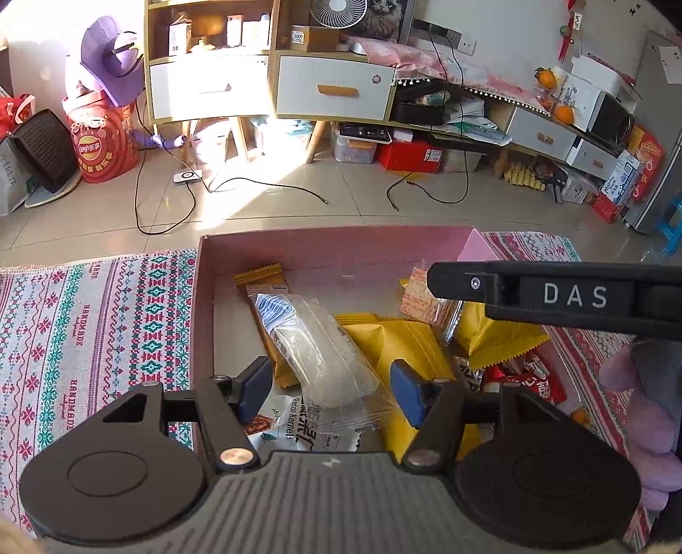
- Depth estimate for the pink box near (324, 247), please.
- The camera is 0.26 m from the pink box near (324, 247).
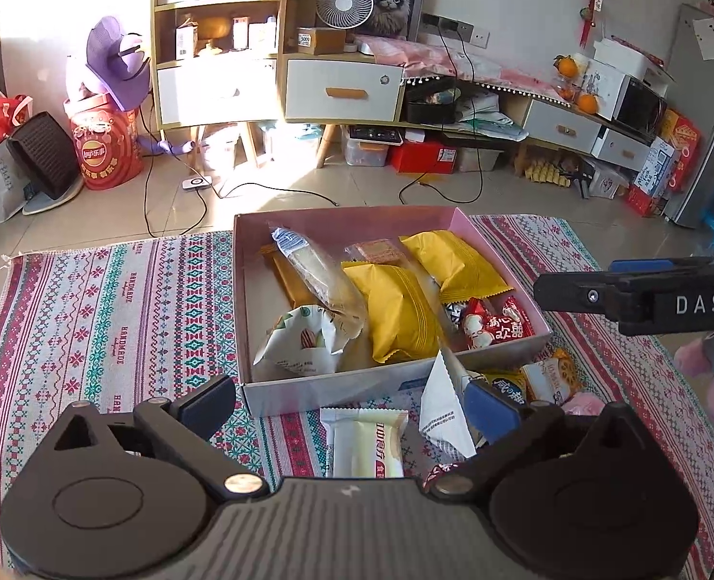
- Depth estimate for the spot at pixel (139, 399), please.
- The camera is 0.23 m from the spot at pixel (139, 399).
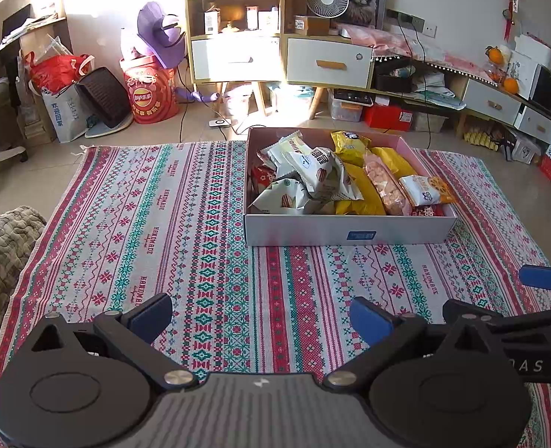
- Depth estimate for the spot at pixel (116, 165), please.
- The camera is 0.40 m from the spot at pixel (116, 165).
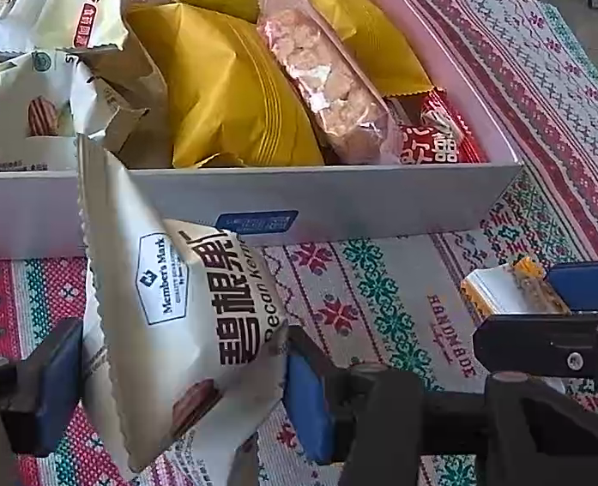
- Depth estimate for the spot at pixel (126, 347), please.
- The camera is 0.12 m from the spot at pixel (126, 347).
